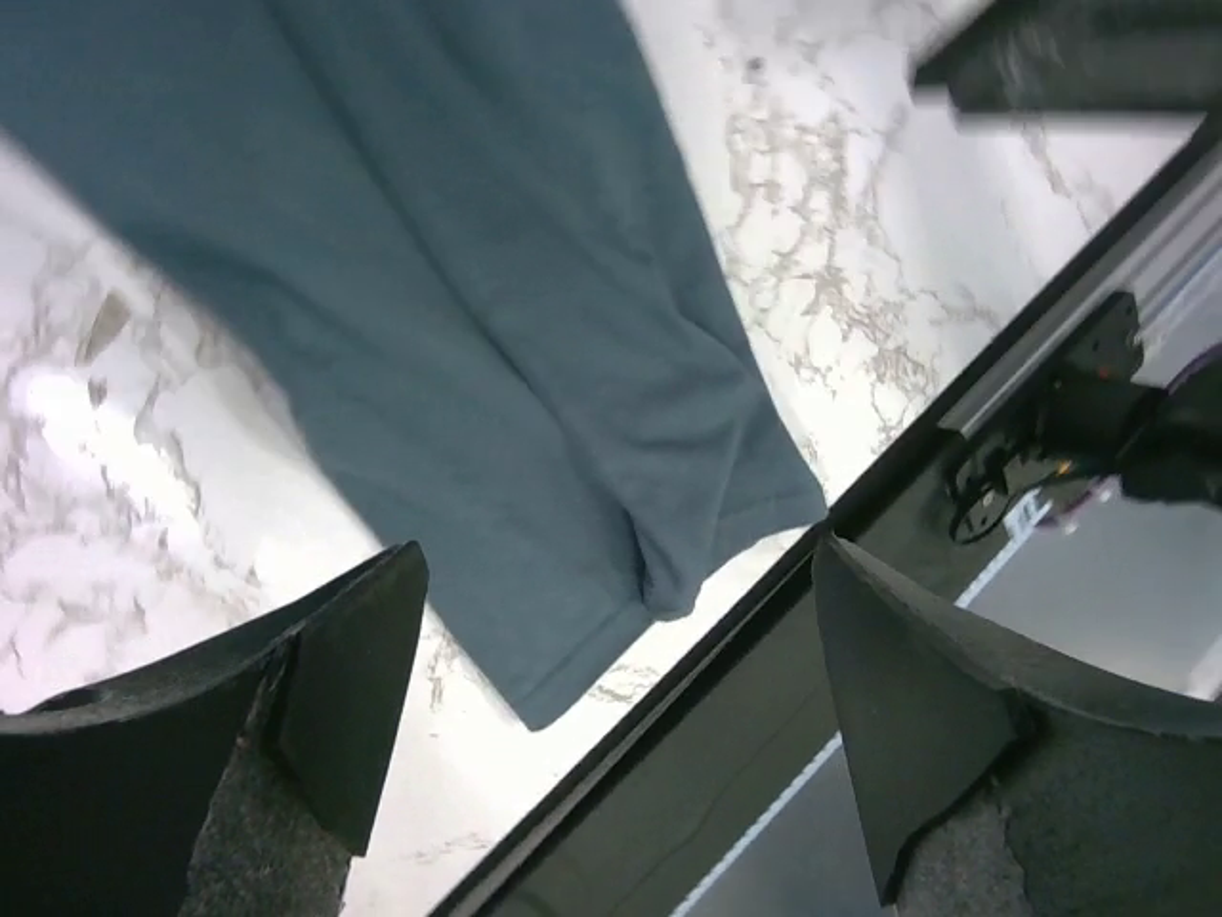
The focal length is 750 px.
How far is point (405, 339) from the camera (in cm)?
28.2
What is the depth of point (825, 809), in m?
0.519
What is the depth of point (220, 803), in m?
0.075
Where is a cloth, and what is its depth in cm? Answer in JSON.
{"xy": [426, 199], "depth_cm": 27.4}
